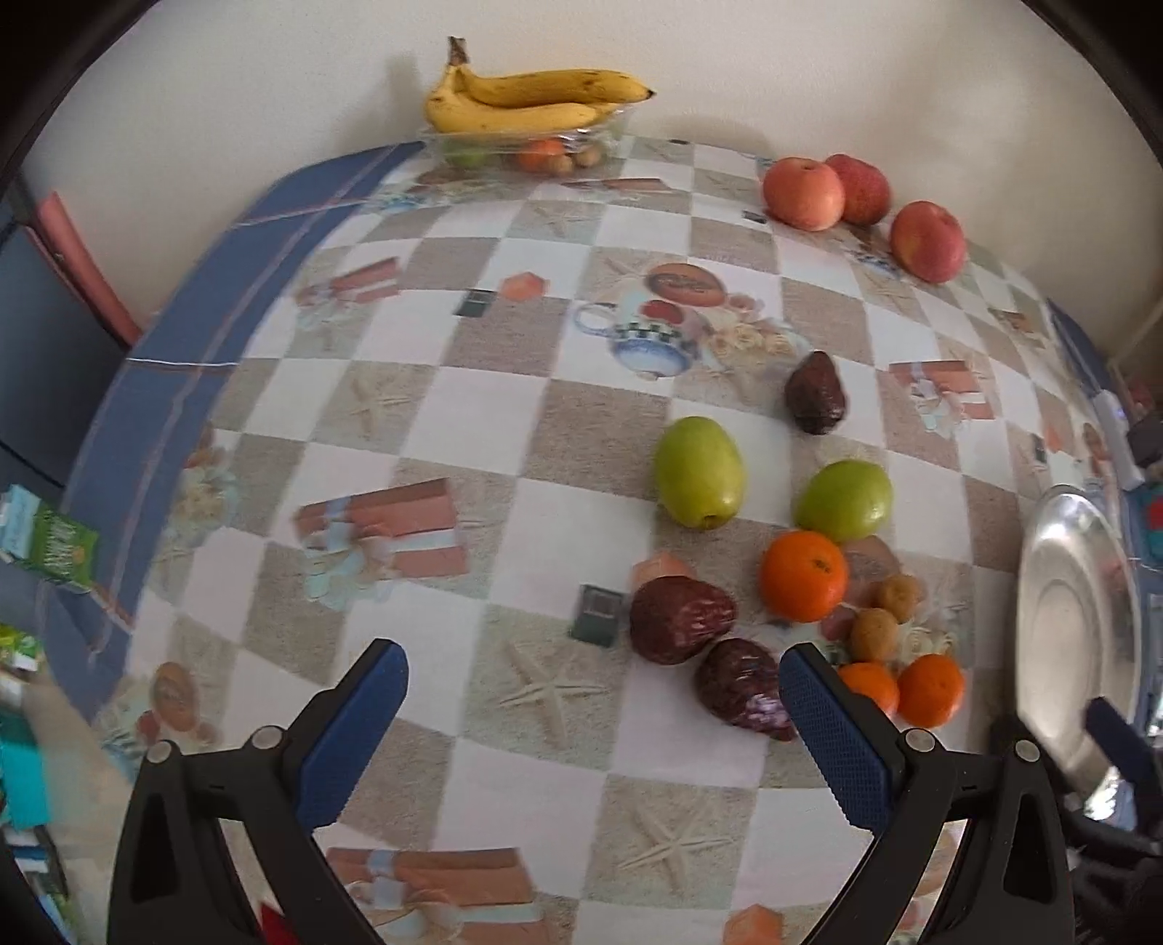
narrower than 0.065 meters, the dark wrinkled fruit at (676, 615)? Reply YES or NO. YES.
